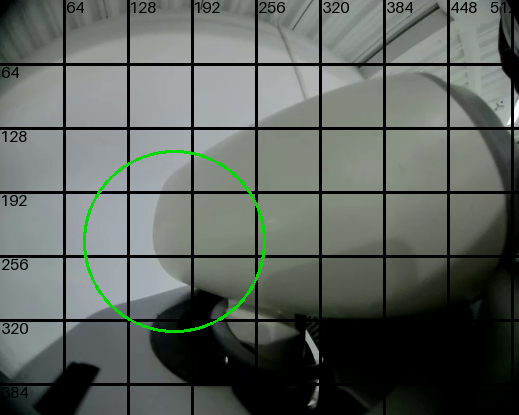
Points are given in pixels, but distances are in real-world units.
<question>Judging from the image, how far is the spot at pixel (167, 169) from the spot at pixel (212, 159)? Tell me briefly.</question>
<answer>Estimated: 34.4 centimeters.</answer>
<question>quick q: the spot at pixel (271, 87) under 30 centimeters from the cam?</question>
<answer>no</answer>
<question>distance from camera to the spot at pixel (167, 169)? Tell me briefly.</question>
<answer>Roughly 32.6 centimeters from the viewpoint.</answer>
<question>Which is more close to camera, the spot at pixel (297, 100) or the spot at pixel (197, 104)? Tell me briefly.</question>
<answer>That's the spot at pixel (197, 104).</answer>
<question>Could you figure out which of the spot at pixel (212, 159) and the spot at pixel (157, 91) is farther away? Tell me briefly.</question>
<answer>Looks like the spot at pixel (157, 91).</answer>
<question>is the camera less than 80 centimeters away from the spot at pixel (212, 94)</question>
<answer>yes</answer>
